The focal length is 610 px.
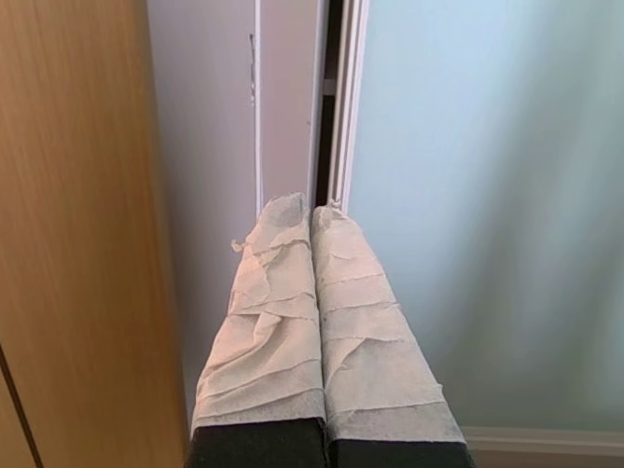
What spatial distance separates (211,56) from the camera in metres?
0.49

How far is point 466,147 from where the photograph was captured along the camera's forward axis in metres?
0.57

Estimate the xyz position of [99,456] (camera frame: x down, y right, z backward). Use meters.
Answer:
(0.219, -0.209, -0.581)

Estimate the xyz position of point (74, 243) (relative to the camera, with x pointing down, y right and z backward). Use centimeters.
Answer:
(0.7, -17.0, -42.4)

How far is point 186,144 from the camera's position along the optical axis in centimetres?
53.7

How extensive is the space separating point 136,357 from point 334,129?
10.34 inches

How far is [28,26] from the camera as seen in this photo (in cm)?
33.3

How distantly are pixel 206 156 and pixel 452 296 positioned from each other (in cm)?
31.4

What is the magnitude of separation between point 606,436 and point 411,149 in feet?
1.79

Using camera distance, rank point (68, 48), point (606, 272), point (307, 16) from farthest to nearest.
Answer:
1. point (606, 272)
2. point (307, 16)
3. point (68, 48)

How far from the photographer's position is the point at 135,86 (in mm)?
363

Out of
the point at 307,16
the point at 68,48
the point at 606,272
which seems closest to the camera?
the point at 68,48

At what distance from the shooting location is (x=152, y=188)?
0.41 meters

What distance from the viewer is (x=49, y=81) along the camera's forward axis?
1.160ft

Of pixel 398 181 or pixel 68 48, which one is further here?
pixel 398 181

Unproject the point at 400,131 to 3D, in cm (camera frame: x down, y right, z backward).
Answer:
(-9.1, 7.7, -56.0)

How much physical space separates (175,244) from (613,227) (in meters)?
0.43

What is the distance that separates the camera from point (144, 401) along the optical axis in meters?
0.53

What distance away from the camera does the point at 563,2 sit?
19.70 inches

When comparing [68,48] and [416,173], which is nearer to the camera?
[68,48]

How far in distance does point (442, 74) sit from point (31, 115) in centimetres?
33.1

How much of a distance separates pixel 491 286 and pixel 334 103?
0.28 meters
